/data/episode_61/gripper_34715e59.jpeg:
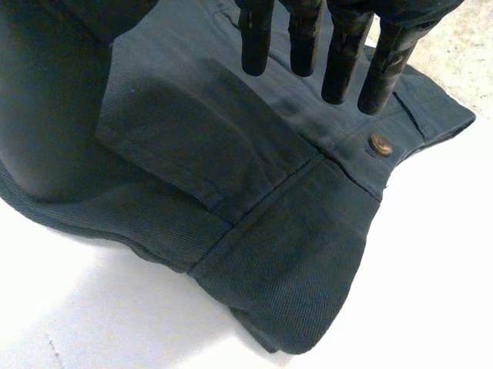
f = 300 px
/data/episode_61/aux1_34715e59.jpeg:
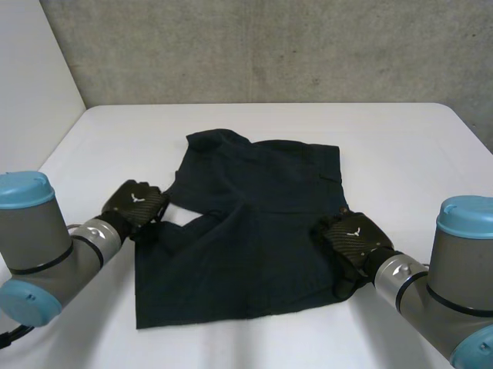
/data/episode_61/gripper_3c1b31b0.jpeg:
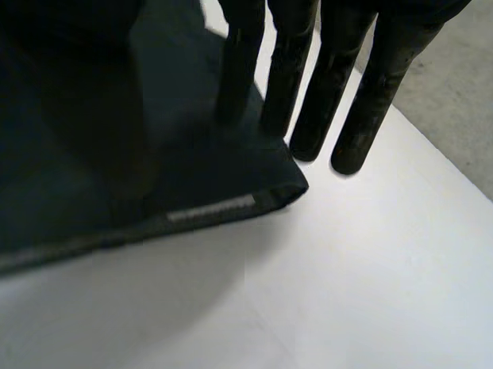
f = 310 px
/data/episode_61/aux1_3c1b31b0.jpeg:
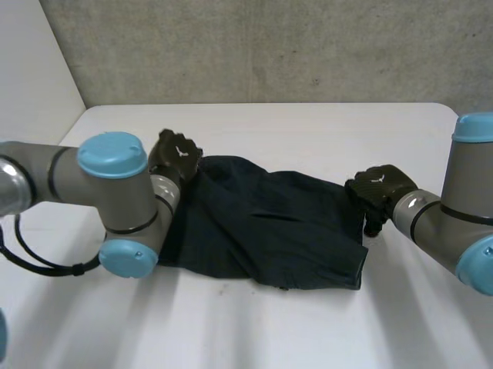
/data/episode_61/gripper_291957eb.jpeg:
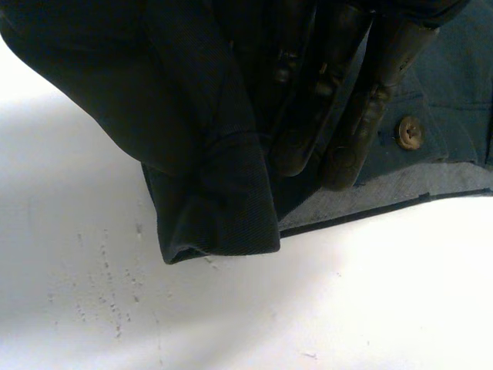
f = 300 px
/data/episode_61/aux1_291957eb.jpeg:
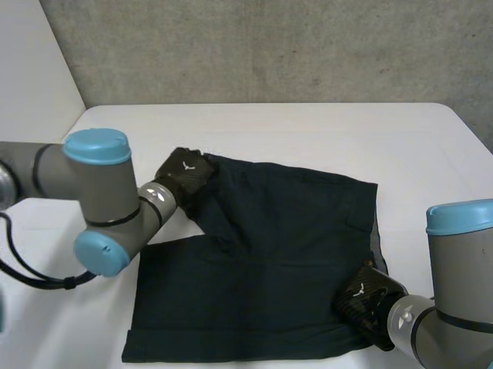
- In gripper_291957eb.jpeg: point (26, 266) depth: 113 millimetres
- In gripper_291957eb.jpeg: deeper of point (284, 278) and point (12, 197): point (284, 278)
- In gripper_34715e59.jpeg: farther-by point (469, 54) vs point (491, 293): 377 millimetres
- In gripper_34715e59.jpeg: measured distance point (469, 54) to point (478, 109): 99 millimetres
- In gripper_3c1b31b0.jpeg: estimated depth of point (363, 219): 297 millimetres
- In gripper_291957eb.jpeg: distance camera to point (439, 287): 176 millimetres
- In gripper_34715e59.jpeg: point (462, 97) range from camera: 570 millimetres
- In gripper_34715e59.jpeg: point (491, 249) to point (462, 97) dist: 493 millimetres
